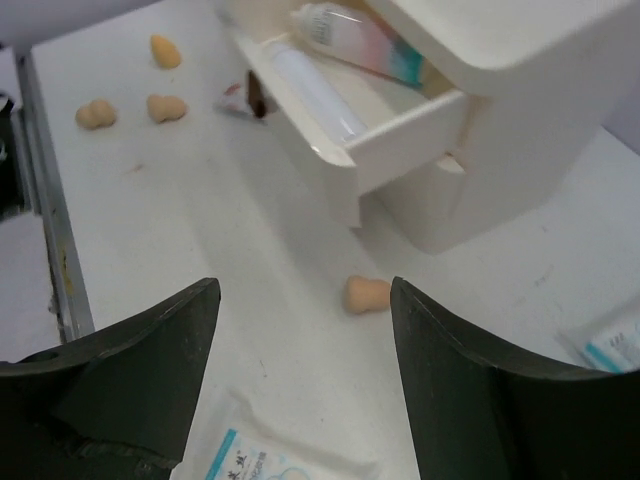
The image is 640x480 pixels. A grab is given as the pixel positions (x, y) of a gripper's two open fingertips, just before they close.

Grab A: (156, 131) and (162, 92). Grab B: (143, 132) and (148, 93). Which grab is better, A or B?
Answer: A

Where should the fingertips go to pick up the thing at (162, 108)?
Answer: [[143, 100], [183, 121]]

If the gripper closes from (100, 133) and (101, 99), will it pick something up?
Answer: Yes

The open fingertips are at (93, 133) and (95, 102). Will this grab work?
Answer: Yes

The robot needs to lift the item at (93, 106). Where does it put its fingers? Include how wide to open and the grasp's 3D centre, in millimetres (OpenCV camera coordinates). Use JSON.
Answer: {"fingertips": [[75, 135], [119, 97]], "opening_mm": 89, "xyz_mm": [-326, -190, 568]}

